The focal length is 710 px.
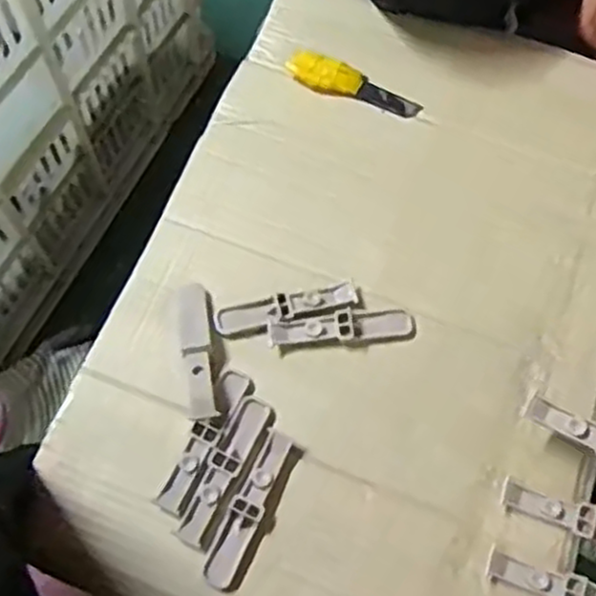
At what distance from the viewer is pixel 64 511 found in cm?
45.0

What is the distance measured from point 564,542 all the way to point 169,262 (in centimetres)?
32.4

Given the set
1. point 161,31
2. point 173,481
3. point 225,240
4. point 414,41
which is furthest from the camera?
point 161,31

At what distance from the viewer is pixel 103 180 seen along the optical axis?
0.811 metres

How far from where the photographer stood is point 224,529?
17.34 inches

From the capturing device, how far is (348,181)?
1.838 ft

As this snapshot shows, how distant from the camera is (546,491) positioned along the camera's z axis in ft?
1.519

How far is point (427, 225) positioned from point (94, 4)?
0.369 meters

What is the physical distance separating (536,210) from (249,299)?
0.233 metres

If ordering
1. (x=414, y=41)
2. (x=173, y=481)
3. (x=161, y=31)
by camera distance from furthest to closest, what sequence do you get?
(x=161, y=31) → (x=414, y=41) → (x=173, y=481)

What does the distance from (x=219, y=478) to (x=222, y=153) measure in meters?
0.247

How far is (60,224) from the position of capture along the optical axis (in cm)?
77.0

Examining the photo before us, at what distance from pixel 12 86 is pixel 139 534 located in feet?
1.256

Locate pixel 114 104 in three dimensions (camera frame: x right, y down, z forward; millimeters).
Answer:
(-201, -212, 775)

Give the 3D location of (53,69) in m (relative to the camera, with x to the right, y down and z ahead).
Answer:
(-0.218, -0.204, 0.629)

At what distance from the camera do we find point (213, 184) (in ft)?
1.782

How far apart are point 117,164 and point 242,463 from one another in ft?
1.592

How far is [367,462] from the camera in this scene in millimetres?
471

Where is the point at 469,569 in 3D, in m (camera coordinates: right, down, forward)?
(0.106, 0.168, 0.441)

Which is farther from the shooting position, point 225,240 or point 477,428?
point 225,240

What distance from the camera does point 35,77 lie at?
2.007 feet

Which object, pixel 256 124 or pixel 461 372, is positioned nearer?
pixel 461 372

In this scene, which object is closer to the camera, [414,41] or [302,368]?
[302,368]
